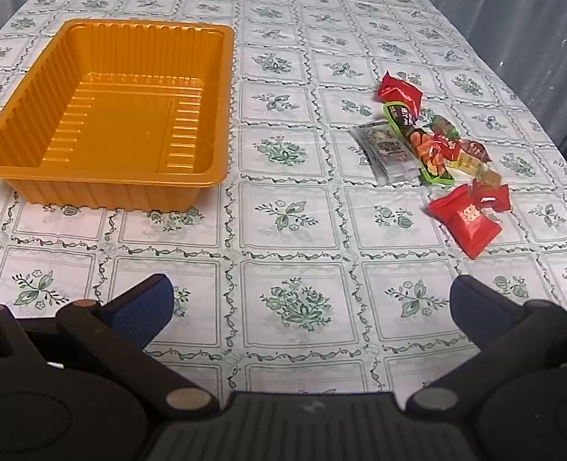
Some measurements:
Operator: Need depth of the long green-edged packet at pixel 416,142 from the camera. In millimeters, please.
Robot: 437 millimeters.
Operator: Give me the range from the camera to the red wrapped sweet at pixel 468,221. In millimeters, please.
Robot: 374 millimeters.
Operator: What's the z-distance of the orange tray at pixel 107,108 from the camera (millimeters)?
Robot: 434 millimeters.
Operator: Distance of the table at pixel 300,224 from camera < 600 millimeters? Write 1 for yes and 0 for no.
Robot: 1
Operator: Depth estimate for the surface at 45,59, please. In millimeters, please.
Robot: 375 millimeters.
Operator: In this picture, how far from the camera is the red packet at pixel 400,92 (millimeters)?
Robot: 502 millimeters.
